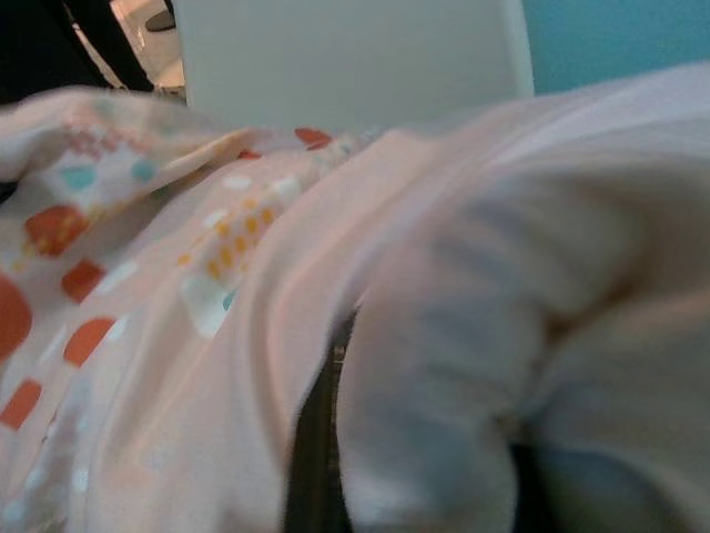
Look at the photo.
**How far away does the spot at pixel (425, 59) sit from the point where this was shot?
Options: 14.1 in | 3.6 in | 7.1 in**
14.1 in

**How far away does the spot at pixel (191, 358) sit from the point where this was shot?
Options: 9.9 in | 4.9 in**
4.9 in

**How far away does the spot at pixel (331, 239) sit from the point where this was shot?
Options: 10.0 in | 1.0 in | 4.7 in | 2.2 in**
4.7 in

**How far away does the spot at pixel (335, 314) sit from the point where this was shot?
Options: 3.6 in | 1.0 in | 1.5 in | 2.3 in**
3.6 in

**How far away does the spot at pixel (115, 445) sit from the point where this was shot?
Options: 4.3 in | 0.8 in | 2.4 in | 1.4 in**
4.3 in

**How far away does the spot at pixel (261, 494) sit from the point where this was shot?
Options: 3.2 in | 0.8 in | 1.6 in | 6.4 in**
3.2 in

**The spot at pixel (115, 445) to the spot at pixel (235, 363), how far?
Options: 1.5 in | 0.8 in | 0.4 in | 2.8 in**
1.5 in

